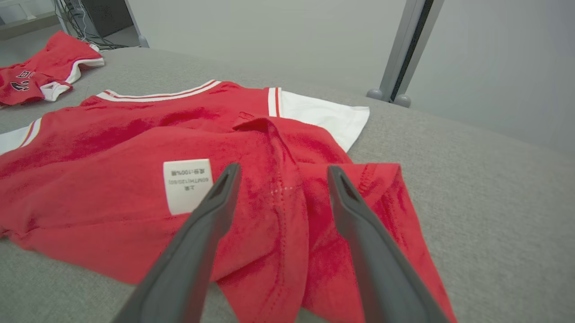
Check which of the surface at x=335, y=106 and the surface at x=234, y=185 is farther from the camera. Answer: surface at x=335, y=106
What is the depth value of the surface at x=243, y=212 in centimeters? Leave out the unit. Answer: 12.0
What distance separates the surface at x=183, y=25 from the camera in centimeters? Leave out the unit. Answer: 75.6
the surface at x=496, y=52 vs the surface at x=254, y=144, which is further away Answer: surface at x=496, y=52
Give me the range from the camera to the surface at x=393, y=203. I need it in centimeters. Leave out the unit. Answer: 13.4
